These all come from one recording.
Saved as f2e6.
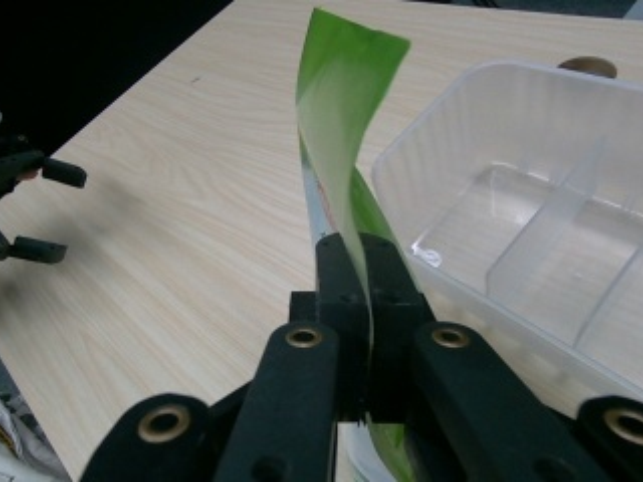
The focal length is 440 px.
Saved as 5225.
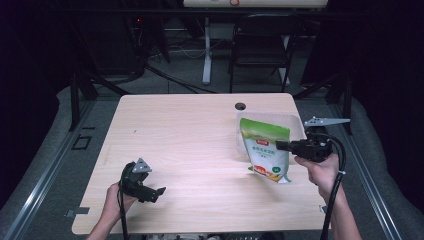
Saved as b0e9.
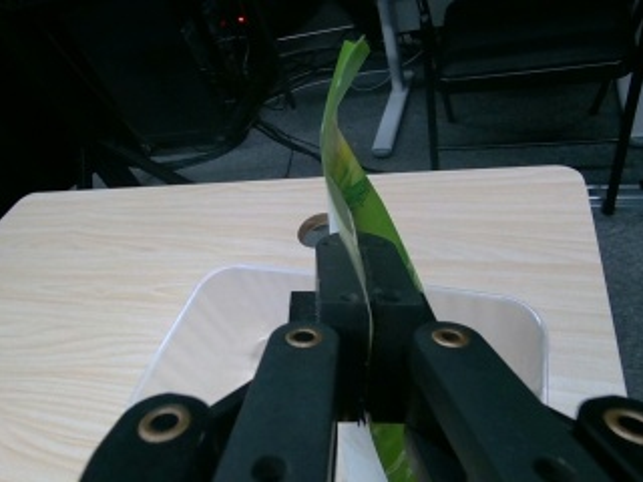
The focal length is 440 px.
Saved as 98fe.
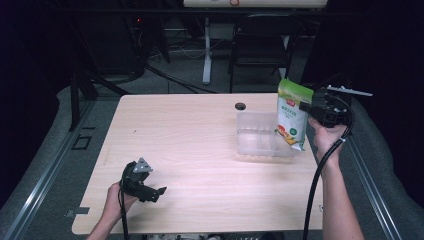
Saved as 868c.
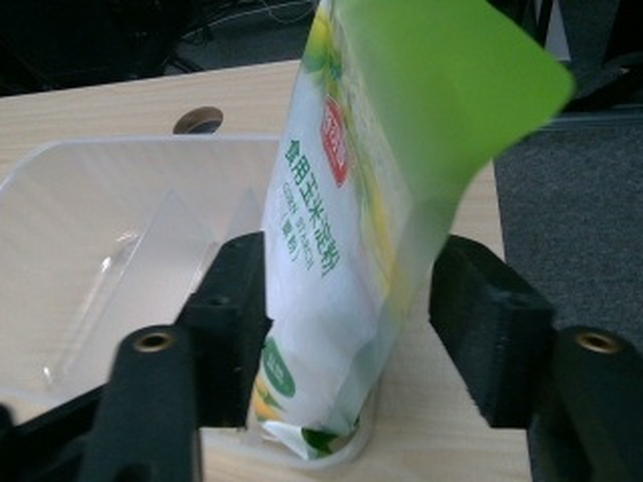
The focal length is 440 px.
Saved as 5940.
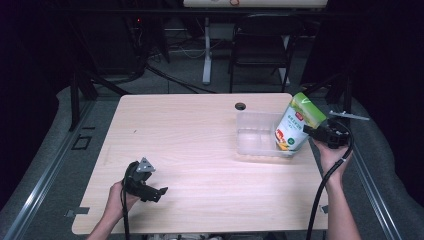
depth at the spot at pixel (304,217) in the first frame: 15.4 inches
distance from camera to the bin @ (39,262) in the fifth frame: 10.8 inches
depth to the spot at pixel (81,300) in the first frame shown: 16.4 inches
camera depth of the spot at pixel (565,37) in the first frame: 16.8 inches
